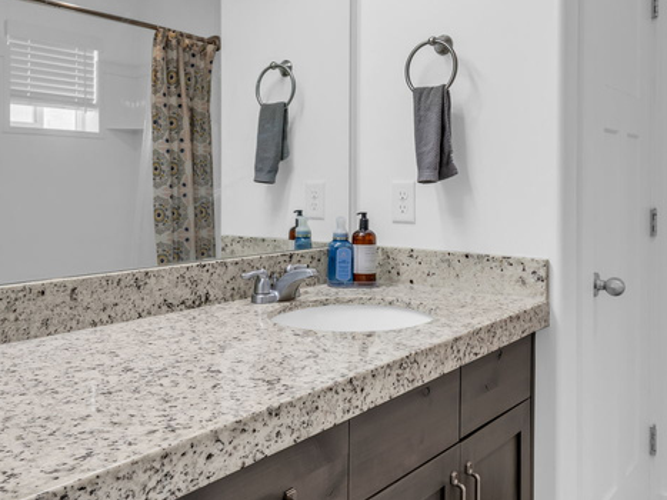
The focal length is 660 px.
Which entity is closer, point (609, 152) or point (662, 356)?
point (609, 152)

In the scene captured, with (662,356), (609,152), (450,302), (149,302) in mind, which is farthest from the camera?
(662,356)

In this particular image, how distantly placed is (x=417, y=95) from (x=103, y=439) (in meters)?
1.32

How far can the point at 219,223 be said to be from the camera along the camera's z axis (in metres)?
1.62

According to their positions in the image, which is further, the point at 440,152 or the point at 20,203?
the point at 440,152

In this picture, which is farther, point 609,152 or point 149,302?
point 609,152

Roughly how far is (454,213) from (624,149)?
0.66 meters

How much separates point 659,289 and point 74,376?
2.15 meters

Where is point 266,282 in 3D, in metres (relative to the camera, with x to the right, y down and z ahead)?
(-0.17, 0.07, 1.59)

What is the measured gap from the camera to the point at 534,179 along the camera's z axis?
166 cm

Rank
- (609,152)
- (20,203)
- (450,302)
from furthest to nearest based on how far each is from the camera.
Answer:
(609,152)
(450,302)
(20,203)

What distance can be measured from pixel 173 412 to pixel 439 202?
1.19 meters

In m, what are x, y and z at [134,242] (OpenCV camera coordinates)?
(-0.42, -0.02, 1.37)

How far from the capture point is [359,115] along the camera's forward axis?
6.42ft

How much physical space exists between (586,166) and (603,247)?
0.30 meters

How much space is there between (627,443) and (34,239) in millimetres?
1914

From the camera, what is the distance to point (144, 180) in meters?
1.40

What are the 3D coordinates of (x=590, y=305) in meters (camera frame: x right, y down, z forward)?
(0.67, 0.14, 1.83)

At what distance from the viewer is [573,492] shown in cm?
173

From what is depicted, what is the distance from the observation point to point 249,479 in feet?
2.74

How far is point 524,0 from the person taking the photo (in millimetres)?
1633

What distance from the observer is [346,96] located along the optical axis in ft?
6.32

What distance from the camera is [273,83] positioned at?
174 cm
